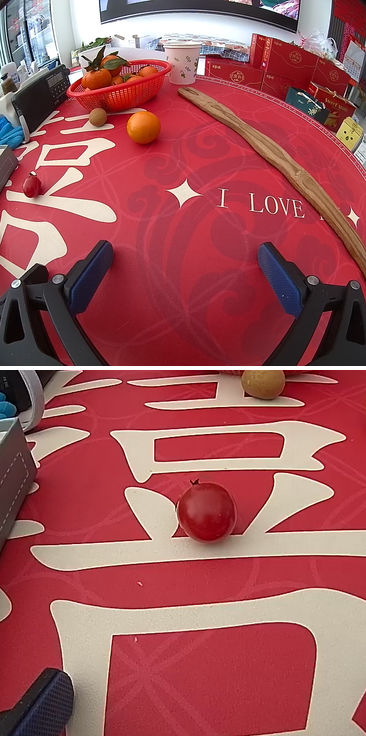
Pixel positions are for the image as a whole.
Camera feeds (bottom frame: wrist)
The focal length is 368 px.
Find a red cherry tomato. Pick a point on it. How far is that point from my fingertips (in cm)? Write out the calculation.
Where the fingertips would meet: pixel (225, 664), depth ≈ 13.1 cm
Red cherry tomato: pixel (206, 512), depth ≈ 13.5 cm
Forward = object depth - fingertip depth = 13.5 - 13.1 = 0.4 cm
Right of the fingertips ≈ -0.7 cm
Down from the fingertips ≈ -5.6 cm
Total distance = √(forward² + right² + down²) = √(0.4² + (-0.7)² + (-5.6)²) = 5.7 cm
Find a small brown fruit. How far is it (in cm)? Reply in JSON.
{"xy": [263, 380], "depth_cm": 20.4}
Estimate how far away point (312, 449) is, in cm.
18.7
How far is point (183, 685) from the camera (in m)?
0.114
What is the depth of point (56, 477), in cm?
17.6
